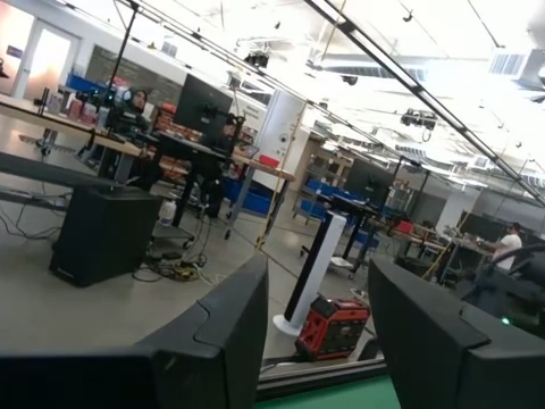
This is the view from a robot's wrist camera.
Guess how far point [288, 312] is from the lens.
About 2.29 meters.
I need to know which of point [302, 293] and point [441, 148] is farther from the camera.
Point [441, 148].
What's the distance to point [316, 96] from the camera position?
About 4.87 meters.
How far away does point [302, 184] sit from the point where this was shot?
About 5.14 meters.
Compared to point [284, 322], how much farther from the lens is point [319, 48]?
About 2.09 meters.
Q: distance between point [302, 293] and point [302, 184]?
About 3.04 meters.
